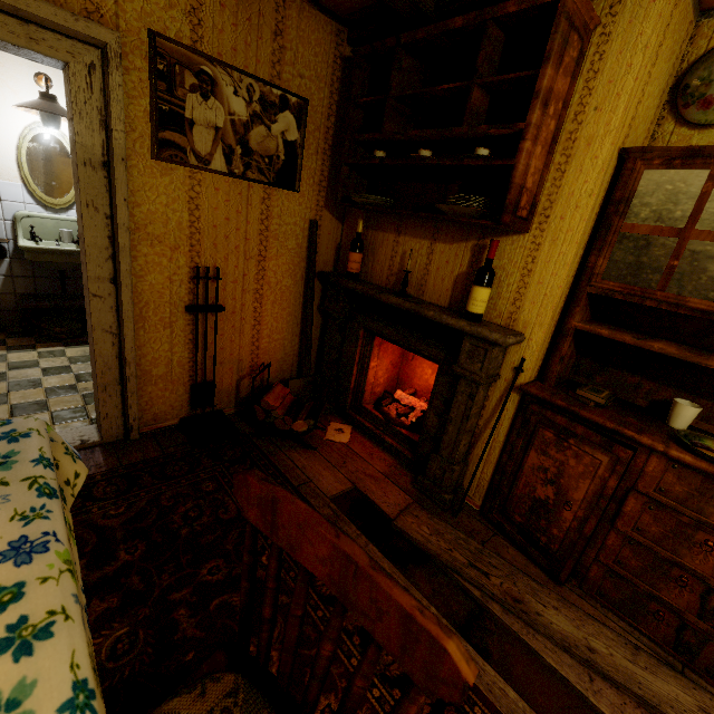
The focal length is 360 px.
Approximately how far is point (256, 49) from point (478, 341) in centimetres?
221

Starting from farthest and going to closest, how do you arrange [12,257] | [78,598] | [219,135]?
[12,257]
[219,135]
[78,598]

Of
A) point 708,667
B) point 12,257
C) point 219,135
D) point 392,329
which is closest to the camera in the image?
point 708,667

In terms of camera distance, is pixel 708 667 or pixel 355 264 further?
pixel 355 264

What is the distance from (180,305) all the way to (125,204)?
663 millimetres

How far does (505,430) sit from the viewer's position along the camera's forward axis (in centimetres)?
220

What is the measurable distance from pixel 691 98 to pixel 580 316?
121cm

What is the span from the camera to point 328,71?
2.50 metres

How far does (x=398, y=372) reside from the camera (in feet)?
11.3

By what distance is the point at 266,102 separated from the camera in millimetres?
2301

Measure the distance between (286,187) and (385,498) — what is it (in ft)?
7.48

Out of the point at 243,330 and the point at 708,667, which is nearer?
the point at 708,667

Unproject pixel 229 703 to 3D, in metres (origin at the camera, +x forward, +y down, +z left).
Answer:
(0.80, 0.78, 0.29)

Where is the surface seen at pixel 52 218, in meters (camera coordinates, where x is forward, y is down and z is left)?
(3.76, -1.46, 3.21)

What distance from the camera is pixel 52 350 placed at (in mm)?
3508

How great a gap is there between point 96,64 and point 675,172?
2755 mm

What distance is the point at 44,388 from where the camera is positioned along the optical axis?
9.45 feet

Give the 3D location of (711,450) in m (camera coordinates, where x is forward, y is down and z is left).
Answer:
(1.63, 0.43, -1.62)

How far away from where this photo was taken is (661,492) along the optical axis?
167 cm

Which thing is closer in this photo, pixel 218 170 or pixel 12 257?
pixel 218 170

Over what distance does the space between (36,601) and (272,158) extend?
2.55m

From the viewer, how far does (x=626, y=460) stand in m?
1.65

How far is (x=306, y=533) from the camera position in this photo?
0.69m
